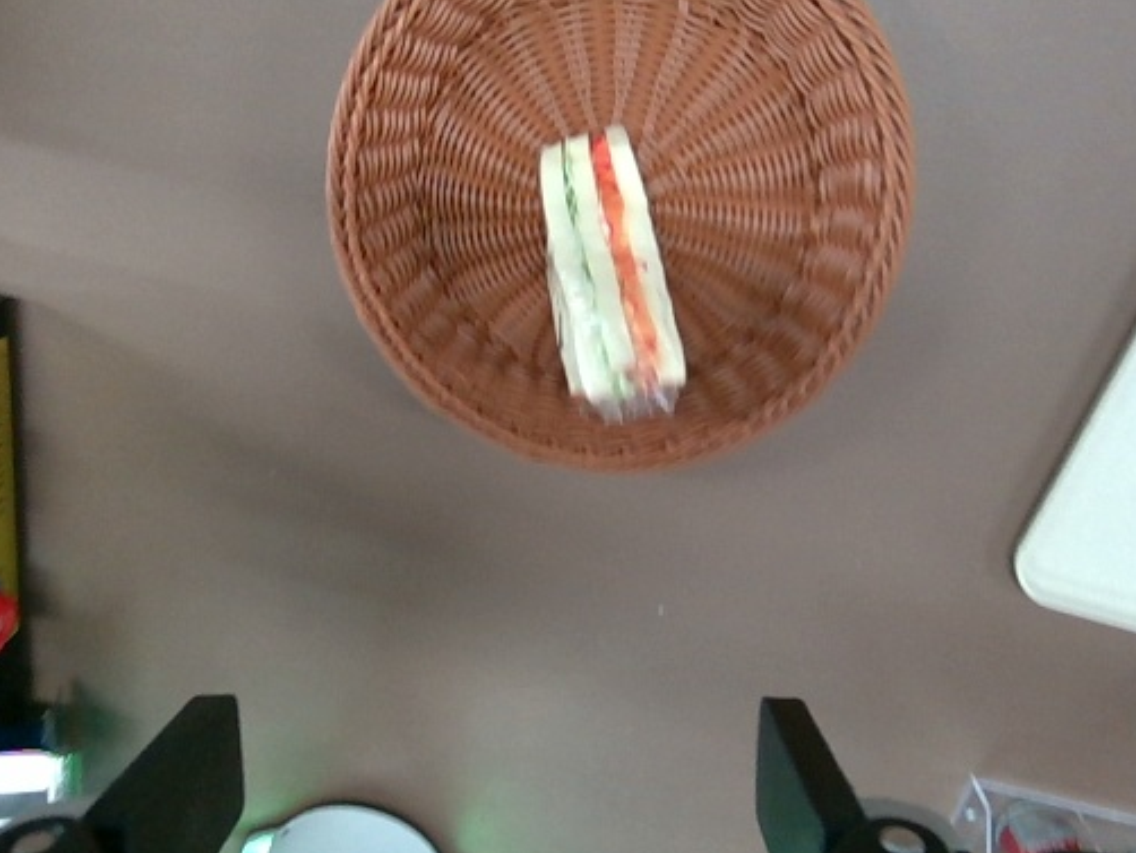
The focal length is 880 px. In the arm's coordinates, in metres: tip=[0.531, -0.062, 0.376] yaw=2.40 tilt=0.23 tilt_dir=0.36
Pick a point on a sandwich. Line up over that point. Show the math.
Sandwich: at (614, 279)
Spot straight below the gripper: (599, 340)
Offset right in the image ≈ 0.005 m
Offset up in the image ≈ 0.023 m
Image right, in the arm's axes = (cos(yaw), sin(yaw)) = (cos(2.40), sin(2.40)) = (-0.737, 0.675)
Image up, in the arm's axes = (-sin(yaw), cos(yaw)) = (-0.675, -0.737)
Move = offset right × image right + offset up × image up = 0.005 × (-0.737, 0.675) + 0.023 × (-0.675, -0.737) = (-0.019, -0.014) m
New position = tip + move = (0.531, -0.062) + (-0.019, -0.014) = (0.512, -0.076) m
Distance to move = √((-0.019)² + (-0.014)²) = 0.024 m
Already lined up (within 0.02 m)? 0.024 ≥ 0.02, so no
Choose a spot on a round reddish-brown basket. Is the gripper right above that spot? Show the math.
Round reddish-brown basket: at (424, 306)
Spot straight below the gripper: (599, 340)
Offset right in the image ≈ -0.106 m
Offset up in the image ≈ -0.007 m (measured in the arm's xy plane; from this camera angle, the point appears above the landing spot)
Image right, in the arm's axes = (cos(yaw), sin(yaw)) = (cos(2.40), sin(2.40)) = (-0.737, 0.675)
Image up, in the arm's axes = (-sin(yaw), cos(yaw)) = (-0.675, -0.737)
Move = offset right × image right + offset up × image up = -0.106 × (-0.737, 0.675) + (-0.007) × (-0.675, -0.737) = (0.083, -0.066) m
New position = tip + move = (0.531, -0.062) + (0.083, -0.066) = (0.614, -0.128) m
Distance to move = √(0.083² + (-0.066)²) = 0.106 m
Lined up (within 0.02 m)? 0.106 ≥ 0.02, so no
